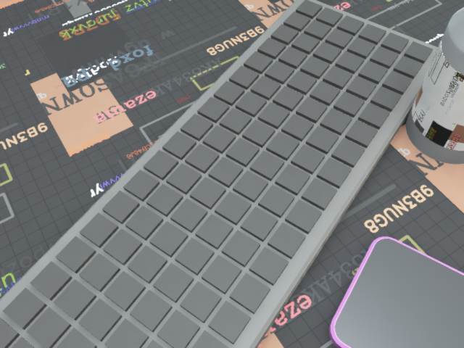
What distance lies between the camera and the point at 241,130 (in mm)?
315

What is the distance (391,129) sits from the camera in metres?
0.315

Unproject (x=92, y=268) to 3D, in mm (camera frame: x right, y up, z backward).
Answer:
(-78, -53, -262)

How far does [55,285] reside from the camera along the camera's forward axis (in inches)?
10.11

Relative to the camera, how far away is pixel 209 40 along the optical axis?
1.284 ft

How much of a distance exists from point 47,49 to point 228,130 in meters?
0.183

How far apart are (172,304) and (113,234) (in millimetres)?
57

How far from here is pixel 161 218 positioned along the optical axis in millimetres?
278

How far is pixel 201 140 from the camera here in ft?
1.031

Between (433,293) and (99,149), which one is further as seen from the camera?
(99,149)

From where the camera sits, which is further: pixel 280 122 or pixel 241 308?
pixel 280 122

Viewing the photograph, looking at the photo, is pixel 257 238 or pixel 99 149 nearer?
pixel 257 238

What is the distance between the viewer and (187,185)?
0.291 metres

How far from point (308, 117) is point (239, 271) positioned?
4.77 inches

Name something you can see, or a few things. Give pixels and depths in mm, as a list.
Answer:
- keyboard (228,196): 286 mm

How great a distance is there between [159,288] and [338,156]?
13.9cm

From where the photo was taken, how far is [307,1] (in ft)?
1.277

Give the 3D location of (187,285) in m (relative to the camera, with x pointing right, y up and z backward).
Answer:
(-0.024, -0.061, -0.255)
